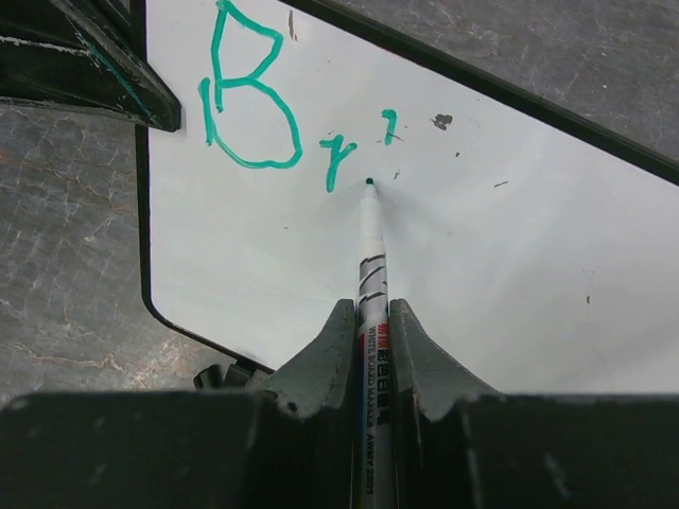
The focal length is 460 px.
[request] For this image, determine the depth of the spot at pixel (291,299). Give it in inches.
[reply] The spot at pixel (291,299) has a depth from the camera of 9.3 inches.
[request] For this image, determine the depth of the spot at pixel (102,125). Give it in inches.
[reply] The spot at pixel (102,125) has a depth from the camera of 13.0 inches.
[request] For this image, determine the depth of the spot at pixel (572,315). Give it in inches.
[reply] The spot at pixel (572,315) has a depth from the camera of 7.2 inches.
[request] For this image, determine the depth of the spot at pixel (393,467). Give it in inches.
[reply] The spot at pixel (393,467) has a depth from the camera of 3.8 inches.
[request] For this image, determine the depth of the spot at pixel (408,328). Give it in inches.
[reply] The spot at pixel (408,328) has a depth from the camera of 4.4 inches.
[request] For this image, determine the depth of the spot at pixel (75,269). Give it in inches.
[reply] The spot at pixel (75,269) has a depth from the camera of 12.5 inches.
